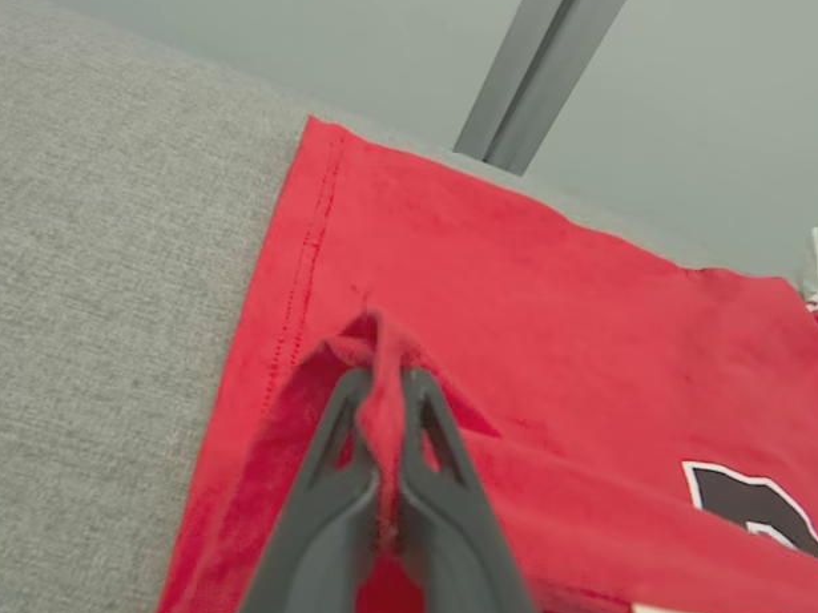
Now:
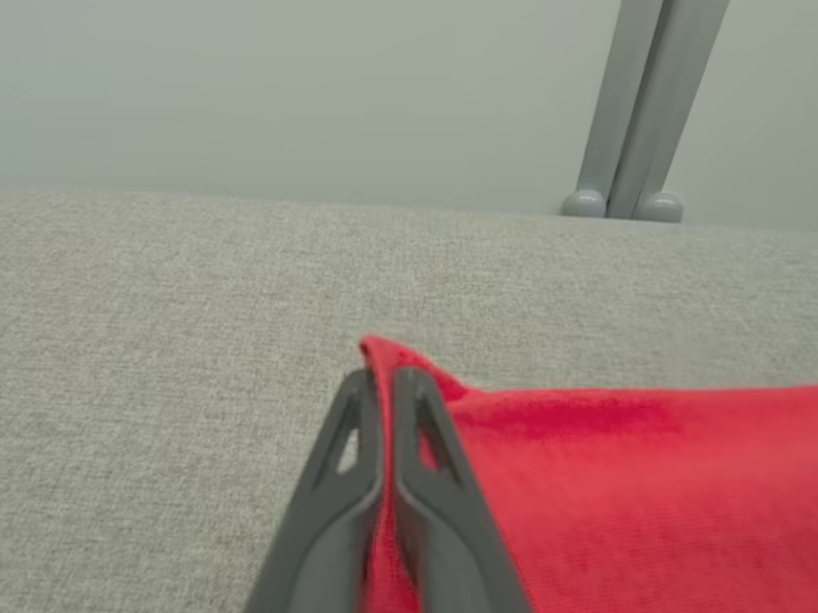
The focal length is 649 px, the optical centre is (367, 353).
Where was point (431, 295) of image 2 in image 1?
[277, 137]
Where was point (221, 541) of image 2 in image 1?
[34, 236]
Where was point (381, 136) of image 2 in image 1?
[286, 48]
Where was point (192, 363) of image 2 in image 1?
[45, 117]
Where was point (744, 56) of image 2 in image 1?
[611, 75]
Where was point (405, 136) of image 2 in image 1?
[308, 55]
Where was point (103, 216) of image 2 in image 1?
out of view
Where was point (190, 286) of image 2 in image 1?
[61, 67]
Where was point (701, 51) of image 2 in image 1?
[578, 59]
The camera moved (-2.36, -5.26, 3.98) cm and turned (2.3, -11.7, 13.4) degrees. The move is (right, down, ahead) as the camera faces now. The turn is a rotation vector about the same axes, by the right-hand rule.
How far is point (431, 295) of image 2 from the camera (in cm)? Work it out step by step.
In image 1: (277, 137)
Lens distortion: small
Corrected for the turn = (277, 137) rotated by (-2.3, 11.7, -13.4) degrees = (366, 179)
Parallax in y = 179 - 295 = -116 px
Pixels from centre = 179 - 353 = -174 px
Depth = (focal length * move down - pixels from centre * move ahead) / parallax = (649 * (-5.26) - (-174) * 3.98) / (-116) = (-3413.74 - (-692.52)) / (-116) = -2721.22 / (-116) = 23.5 cm
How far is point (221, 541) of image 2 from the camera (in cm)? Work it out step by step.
In image 1: (34, 236)
Lens distortion: small
Corrected for the turn = (34, 236) rotated by (-2.3, 11.7, -13.4) degrees = (174, 330)
Parallax in y = 330 - 541 = -211 px
Pixels from centre = 330 - 353 = -23 px
Depth = (focal length * move down - pixels from centre * move ahead) / parallax = (649 * (-5.26) - (-23) * 3.98) / (-211) = (-3413.74 - (-91.54)) / (-211) = -3322.2 / (-211) = 15.7 cm
